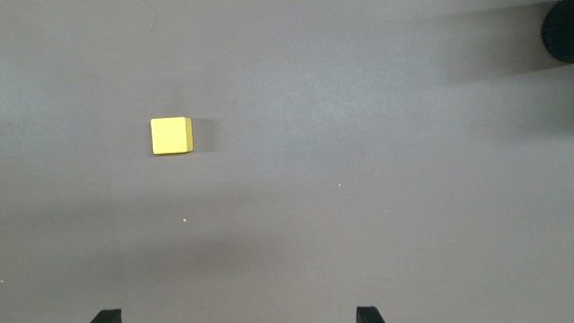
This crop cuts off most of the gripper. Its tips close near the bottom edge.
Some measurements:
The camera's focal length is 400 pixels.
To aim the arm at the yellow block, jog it 0.12 meters to the left and 0.07 meters up.
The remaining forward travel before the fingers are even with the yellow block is 0.41 meters.
